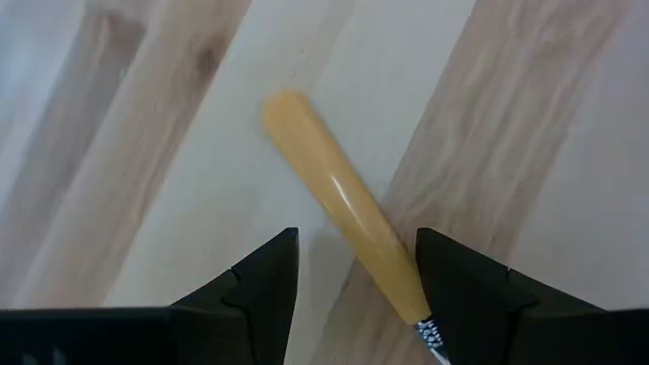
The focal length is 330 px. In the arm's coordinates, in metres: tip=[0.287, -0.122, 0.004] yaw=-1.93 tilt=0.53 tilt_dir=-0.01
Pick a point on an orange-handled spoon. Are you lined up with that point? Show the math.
Orange-handled spoon: pixel (345, 219)
Going straight down, the gripper lands at: (360, 242)
Offset right in the picture ≈ -0.005 m
Offset up in the picture ≈ 0.008 m
Picture right, in the arm's axes = (cos(yaw), sin(yaw)) = (cos(-1.93), sin(-1.93)) = (-0.352, -0.936)
Picture up, in the arm's axes = (-sin(yaw), cos(yaw)) = (0.936, -0.352)
Move = offset right * picture right + offset up * picture up = -0.005 * (-0.352, -0.936) + 0.008 * (0.936, -0.352) = (0.009, 0.002) m
Target = tip + move = (0.287, -0.122) + (0.009, 0.002) = (0.296, -0.120) m
Distance to move = sqrt(0.009^2 + 0.002^2) = 0.009 m
Lined up (within 0.02 m)? 0.009 < 0.02, so yes
